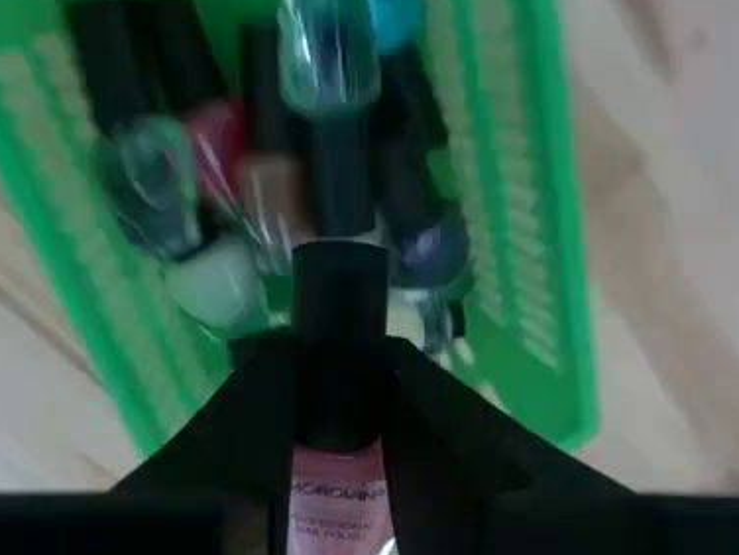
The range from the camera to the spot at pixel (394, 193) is 17 centimeters.
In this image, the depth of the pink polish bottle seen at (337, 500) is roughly 10 centimeters.
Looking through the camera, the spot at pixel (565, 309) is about 17 centimeters away.
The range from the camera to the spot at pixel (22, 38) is 11 centimeters.
